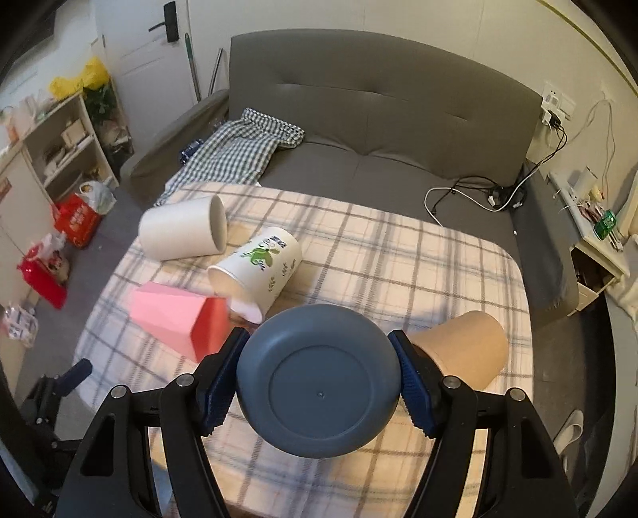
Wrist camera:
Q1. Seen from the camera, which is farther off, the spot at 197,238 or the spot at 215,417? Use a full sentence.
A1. Of the spot at 197,238 and the spot at 215,417, the one farther from the camera is the spot at 197,238.

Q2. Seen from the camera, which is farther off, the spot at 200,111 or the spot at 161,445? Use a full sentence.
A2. Of the spot at 200,111 and the spot at 161,445, the one farther from the camera is the spot at 200,111.

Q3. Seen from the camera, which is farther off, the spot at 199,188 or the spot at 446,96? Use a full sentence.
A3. Of the spot at 199,188 and the spot at 446,96, the one farther from the camera is the spot at 446,96.

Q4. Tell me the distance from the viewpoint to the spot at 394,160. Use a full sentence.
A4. Looking through the camera, the spot at 394,160 is about 772 millimeters away.

